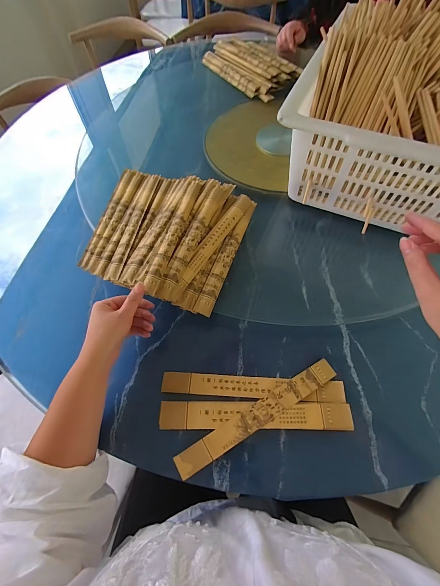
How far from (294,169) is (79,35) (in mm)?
1496

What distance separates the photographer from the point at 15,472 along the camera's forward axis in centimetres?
30.5

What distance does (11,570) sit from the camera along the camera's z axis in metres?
0.25

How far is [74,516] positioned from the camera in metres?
0.31

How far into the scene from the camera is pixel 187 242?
0.47 meters

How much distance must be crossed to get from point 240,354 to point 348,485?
8.70 inches

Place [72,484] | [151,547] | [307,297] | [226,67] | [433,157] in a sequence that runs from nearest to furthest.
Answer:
[151,547] < [72,484] < [433,157] < [307,297] < [226,67]

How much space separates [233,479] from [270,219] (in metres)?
0.47

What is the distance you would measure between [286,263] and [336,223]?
0.508ft

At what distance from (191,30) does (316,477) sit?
1860 millimetres

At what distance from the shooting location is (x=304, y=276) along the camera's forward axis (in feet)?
1.67

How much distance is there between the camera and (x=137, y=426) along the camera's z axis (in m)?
0.41

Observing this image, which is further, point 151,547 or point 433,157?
point 433,157

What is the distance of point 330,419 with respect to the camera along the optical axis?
1.245 feet

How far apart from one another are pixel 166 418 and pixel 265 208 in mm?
452

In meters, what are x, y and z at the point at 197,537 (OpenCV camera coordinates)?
(-0.022, 0.249, 0.278)

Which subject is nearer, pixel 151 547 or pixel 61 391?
pixel 151 547

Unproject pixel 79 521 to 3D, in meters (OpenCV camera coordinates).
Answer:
(-0.162, 0.263, 0.315)

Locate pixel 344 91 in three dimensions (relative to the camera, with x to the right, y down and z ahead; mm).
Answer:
(217, -350, 476)

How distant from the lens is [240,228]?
51.5cm

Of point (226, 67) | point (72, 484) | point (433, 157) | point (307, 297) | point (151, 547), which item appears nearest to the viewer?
point (151, 547)

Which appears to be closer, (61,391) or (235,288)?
(61,391)

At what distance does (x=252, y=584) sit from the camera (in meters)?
0.23
